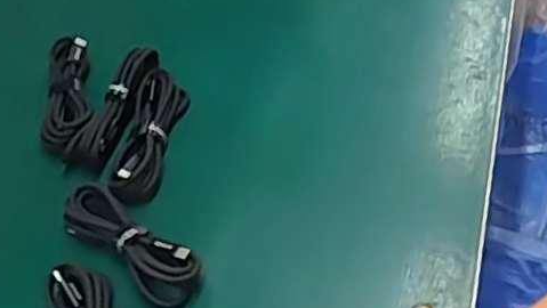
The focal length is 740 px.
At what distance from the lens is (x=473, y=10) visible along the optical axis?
24.43 inches

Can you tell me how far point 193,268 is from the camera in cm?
45.2

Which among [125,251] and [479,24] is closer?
[125,251]

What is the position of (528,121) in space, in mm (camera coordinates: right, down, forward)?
(535, -68, 1508)

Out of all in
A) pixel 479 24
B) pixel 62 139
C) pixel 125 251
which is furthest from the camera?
pixel 479 24

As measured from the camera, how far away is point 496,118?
0.538m

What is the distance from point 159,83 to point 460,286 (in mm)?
270

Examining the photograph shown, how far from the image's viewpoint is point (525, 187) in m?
1.411

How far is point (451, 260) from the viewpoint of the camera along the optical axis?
450 mm

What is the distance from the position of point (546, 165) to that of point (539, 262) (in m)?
0.475

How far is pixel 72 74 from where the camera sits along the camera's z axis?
0.578m

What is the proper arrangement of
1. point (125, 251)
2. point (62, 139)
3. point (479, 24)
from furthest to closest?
point (479, 24) → point (62, 139) → point (125, 251)

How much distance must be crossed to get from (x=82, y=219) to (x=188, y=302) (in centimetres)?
8.8

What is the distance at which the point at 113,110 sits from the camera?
547 millimetres

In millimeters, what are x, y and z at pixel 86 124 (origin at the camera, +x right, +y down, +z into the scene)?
(-130, -20, 530)

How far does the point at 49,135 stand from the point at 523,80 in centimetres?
113.2

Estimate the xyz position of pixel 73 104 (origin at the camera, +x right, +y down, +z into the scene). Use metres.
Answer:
(-0.148, -0.037, 0.564)

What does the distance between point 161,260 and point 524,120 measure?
1.221 m

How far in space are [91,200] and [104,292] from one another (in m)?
0.075

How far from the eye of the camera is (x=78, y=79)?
578 millimetres

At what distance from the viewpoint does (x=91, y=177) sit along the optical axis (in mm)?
526
